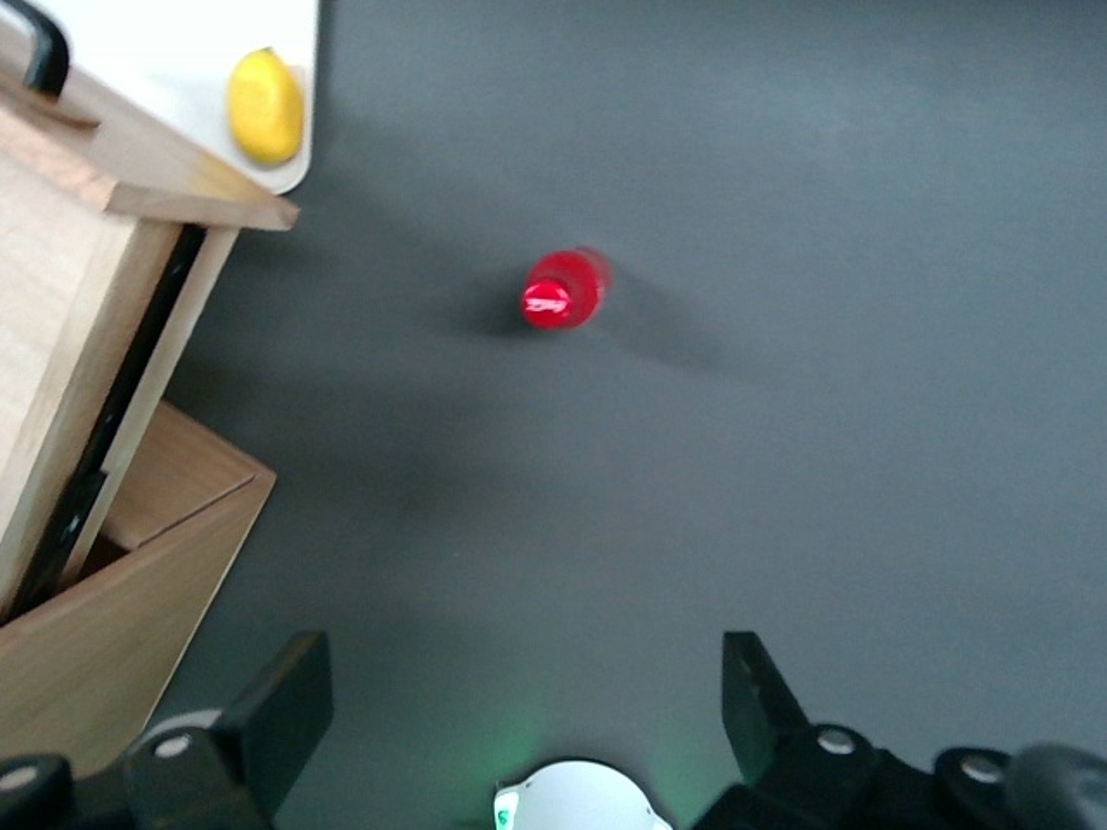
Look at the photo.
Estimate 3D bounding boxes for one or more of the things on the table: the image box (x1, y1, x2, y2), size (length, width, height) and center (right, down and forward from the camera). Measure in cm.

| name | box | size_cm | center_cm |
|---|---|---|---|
| red bottle | [521, 247, 612, 329] | [4.6, 4.0, 19.0] | [1.7, -9.5, 46.1] |

